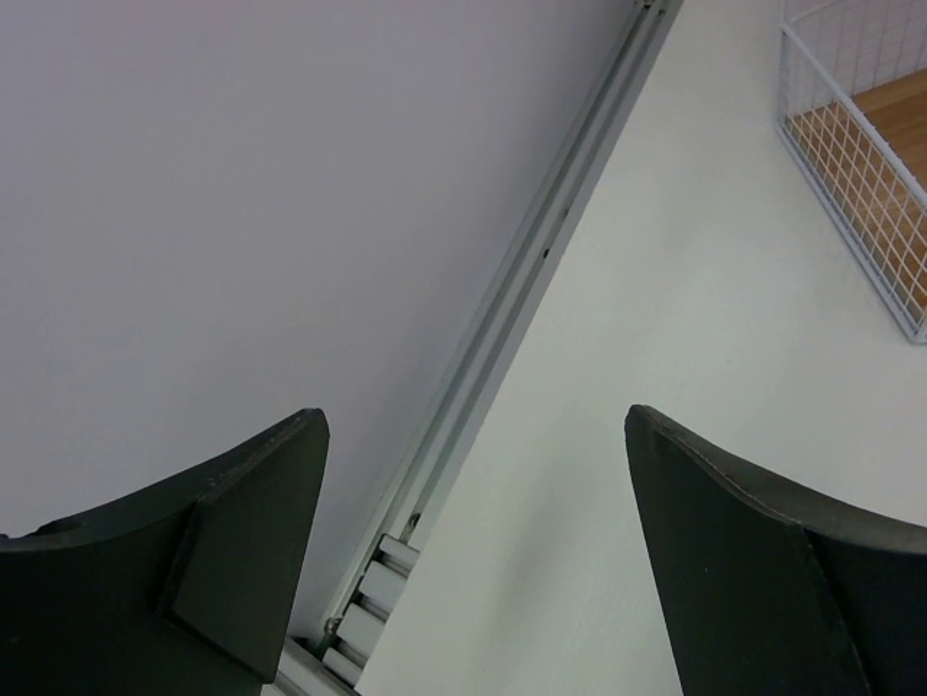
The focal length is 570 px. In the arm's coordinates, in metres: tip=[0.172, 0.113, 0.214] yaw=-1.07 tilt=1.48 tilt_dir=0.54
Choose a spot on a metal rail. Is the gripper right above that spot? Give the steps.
Metal rail: at (500, 348)
Spot straight below the gripper: (619, 580)
Error right in the image ≈ -0.068 m
Error up in the image ≈ 0.178 m
Image right, in the arm's axes = (cos(yaw), sin(yaw)) = (cos(-1.07), sin(-1.07)) = (0.480, -0.877)
Image up, in the arm's axes = (-sin(yaw), cos(yaw)) = (0.877, 0.480)
Move = error right × image right + error up × image up = -0.068 × (0.480, -0.877) + 0.178 × (0.877, 0.480) = (0.123, 0.145) m
New position = tip + move = (0.172, 0.113) + (0.123, 0.145) = (0.295, 0.258) m
Distance to move = √(0.123² + 0.145²) = 0.190 m
Lined up (within 0.02 m)? 0.190 ≥ 0.02, so no
